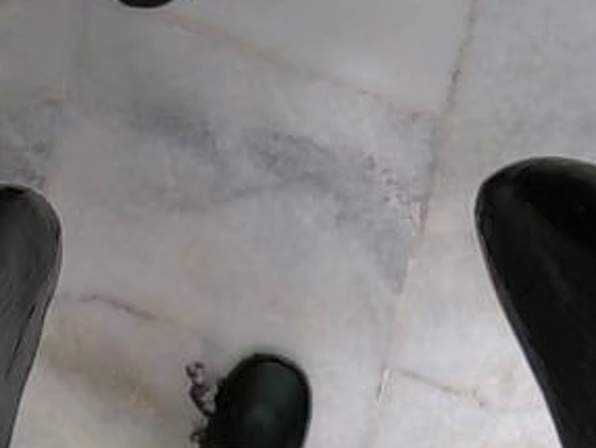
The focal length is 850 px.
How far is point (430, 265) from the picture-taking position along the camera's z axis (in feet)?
2.112

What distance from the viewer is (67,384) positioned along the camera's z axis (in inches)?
25.12

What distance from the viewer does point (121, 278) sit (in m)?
0.639

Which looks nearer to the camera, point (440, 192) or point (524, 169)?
point (524, 169)

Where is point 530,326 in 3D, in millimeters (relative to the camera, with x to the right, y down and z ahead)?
(25, 11, 98)

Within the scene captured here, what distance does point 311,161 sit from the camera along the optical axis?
64.2 cm

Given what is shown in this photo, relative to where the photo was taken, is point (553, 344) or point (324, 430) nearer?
point (553, 344)

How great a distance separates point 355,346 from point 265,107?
0.627 ft

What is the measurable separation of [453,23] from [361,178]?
0.438ft

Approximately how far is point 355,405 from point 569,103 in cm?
27.2

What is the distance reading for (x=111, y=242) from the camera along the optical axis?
0.639 metres

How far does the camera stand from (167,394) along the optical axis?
2.097 ft

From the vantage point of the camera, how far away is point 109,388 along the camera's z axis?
0.639 m

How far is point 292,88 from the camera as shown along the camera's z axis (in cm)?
64.2

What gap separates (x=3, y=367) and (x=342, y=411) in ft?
1.896

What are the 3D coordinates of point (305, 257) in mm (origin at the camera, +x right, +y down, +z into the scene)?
(4, 25, 641)

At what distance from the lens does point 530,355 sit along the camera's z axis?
3.96 inches

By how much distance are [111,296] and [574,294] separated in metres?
0.578

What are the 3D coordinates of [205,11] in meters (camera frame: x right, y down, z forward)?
(-0.071, -0.163, 0.640)

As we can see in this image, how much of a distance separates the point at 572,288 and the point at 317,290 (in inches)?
21.82
